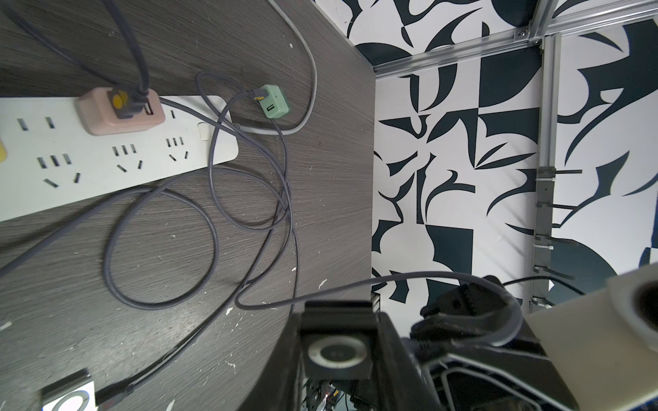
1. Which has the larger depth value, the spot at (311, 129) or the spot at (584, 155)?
The spot at (584, 155)
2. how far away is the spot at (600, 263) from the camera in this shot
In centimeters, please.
54.0 centimeters
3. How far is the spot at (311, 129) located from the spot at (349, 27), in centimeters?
30.8 centimeters
